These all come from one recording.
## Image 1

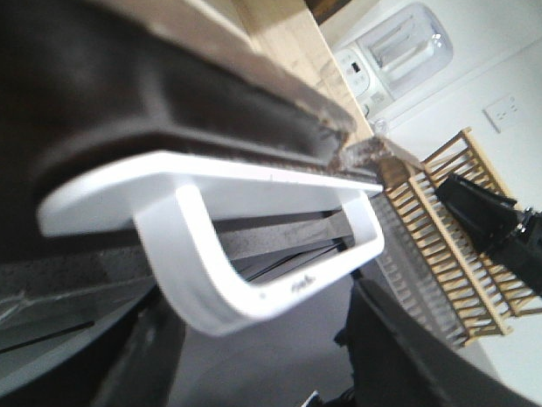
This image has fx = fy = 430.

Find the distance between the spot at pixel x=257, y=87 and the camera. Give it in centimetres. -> 7.1 cm
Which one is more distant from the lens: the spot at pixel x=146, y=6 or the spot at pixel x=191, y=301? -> The spot at pixel x=191, y=301
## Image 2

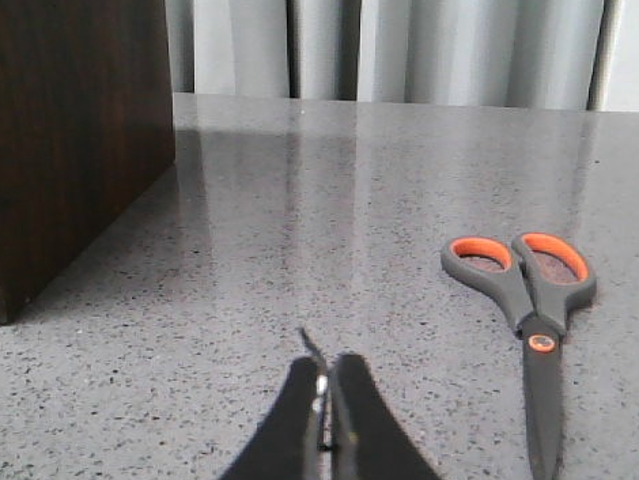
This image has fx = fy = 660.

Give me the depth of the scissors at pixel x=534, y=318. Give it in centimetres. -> 30.8 cm
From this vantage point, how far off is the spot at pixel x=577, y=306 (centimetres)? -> 32.9 cm
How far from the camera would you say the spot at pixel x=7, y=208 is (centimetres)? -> 29.8 cm
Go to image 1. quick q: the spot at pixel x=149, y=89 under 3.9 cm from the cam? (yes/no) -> No
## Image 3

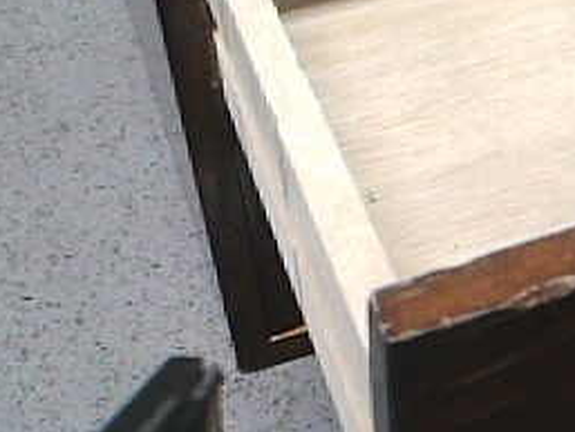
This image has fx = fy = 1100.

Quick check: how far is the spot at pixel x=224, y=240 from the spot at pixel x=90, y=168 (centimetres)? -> 14.3 cm
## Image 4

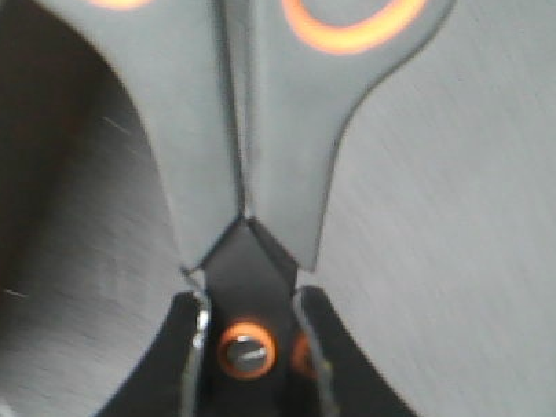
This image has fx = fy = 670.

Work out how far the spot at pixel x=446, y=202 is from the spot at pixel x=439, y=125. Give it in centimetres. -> 6.7 cm
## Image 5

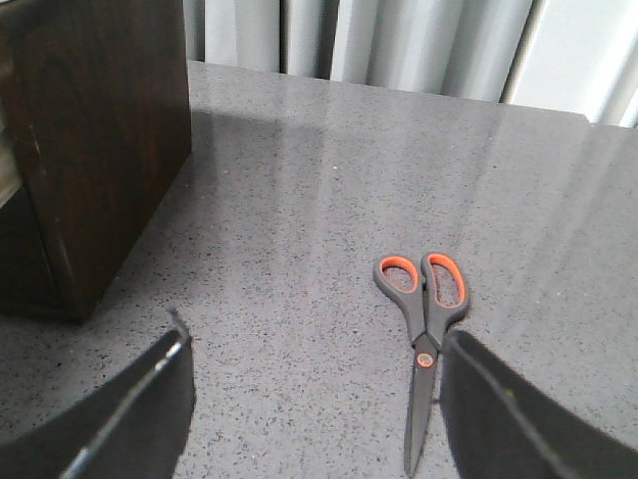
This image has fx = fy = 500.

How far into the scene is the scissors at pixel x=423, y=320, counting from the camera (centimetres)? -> 37.6 cm
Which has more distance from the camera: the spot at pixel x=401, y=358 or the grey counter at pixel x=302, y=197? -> The grey counter at pixel x=302, y=197
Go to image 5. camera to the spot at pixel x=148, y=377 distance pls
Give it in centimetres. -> 8.9 cm
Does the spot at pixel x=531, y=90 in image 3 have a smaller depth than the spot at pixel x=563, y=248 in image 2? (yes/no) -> Yes
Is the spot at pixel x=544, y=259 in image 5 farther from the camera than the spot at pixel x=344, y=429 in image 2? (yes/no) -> Yes
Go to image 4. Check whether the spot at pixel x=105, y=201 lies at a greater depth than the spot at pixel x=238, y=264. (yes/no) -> Yes
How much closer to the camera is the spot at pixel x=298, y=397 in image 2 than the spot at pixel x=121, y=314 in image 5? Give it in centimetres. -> 26.8 cm
